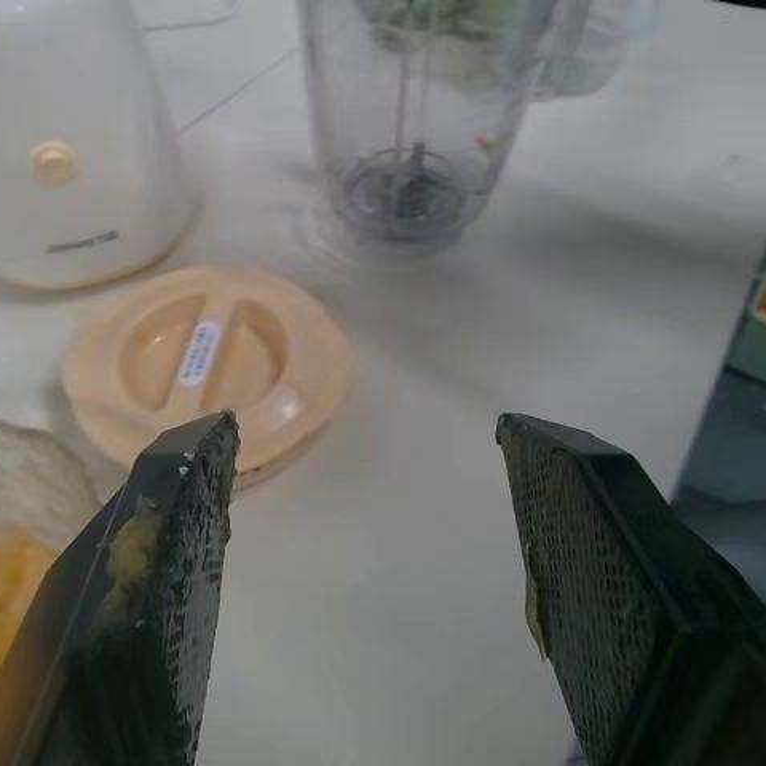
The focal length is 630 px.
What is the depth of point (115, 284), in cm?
35.9
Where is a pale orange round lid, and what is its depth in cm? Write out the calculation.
Position in the image: (203, 342)
Edge pixels: (71, 344), (346, 396)
Size in the image = sqrt((346 - 71)^2 + (396 - 344)^2) = 280 px
True size ≈ 13.4 cm
Distance from the camera = focal length * true size / size in the image = 630 * 13.4 / 280 = 30.1 cm
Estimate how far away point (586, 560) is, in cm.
7.2
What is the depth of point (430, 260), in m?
0.375
